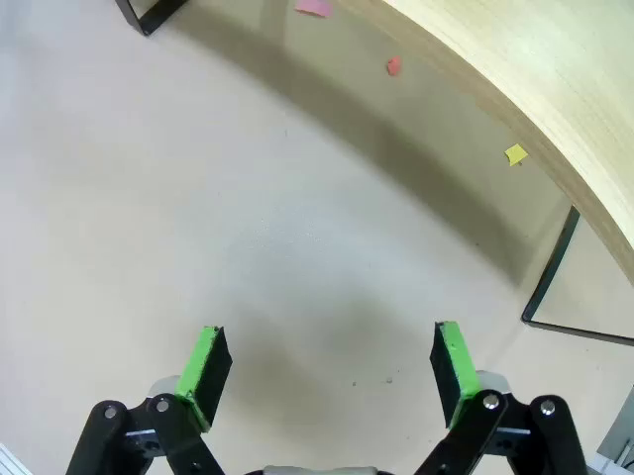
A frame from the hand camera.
(1) Distance of the spot at pixel (587, 426) from the lens?
Solution: The spot at pixel (587, 426) sits about 0.263 m away.
(2) Depth to the spot at pixel (545, 280), please.
Solution: 0.263 m.
(3) How far would I have to move to get from the spot at pixel (63, 109) to the spot at pixel (537, 234) in a straight line?
Solution: Straight line: 0.415 m.
(4) The spot at pixel (13, 220) is how far from the spot at pixel (545, 280)?
Solution: About 0.456 m, straight-line.
(5) Find the distance between the spot at pixel (163, 189) and the camera.
Solution: About 0.238 m from the camera.
(6) i need the depth for the spot at pixel (63, 109)
Solution: 0.232 m or so.
(7) What depth does the camera see the spot at pixel (13, 220) at?
Solution: It's 0.223 m away.
